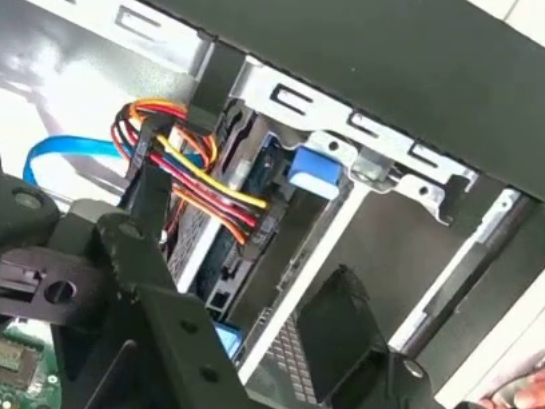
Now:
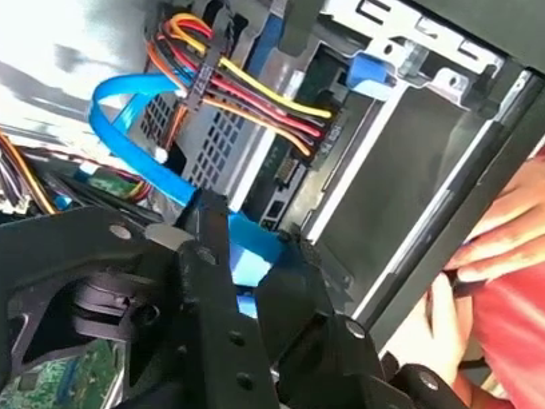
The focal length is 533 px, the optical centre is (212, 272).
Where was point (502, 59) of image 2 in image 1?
[475, 172]
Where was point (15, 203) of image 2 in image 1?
hidden
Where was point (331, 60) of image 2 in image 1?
[279, 153]
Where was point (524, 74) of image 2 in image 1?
[509, 192]
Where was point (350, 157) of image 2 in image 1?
[308, 255]
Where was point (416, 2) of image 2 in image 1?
[341, 96]
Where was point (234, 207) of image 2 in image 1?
[180, 289]
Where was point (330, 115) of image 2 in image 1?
[265, 205]
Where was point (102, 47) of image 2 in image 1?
hidden
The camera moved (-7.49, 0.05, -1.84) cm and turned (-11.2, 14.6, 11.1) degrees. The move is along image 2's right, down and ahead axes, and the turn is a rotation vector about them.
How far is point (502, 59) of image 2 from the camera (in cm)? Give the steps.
In image 1: (475, 172)
Lens distortion: small
With the camera's turn undone = (475, 172) rotated by (11.2, -14.6, -11.1) degrees = (301, 36)
Shift in x = 301 - 502 = -201 px
Pixels from centre = 301 - 212 = 89 px
Depth = (focal length · move right - pixels from centre · move ahead) / shift = (533 · (-7.49) - 89 · (-1.84)) / (-201) = (-3992.17 - (-163.76)) / (-201) = -3828.41 / (-201) = 19.0 cm
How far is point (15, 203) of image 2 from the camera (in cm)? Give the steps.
In image 1: hidden, so can't triangulate
Depth ≈ 27.8 cm
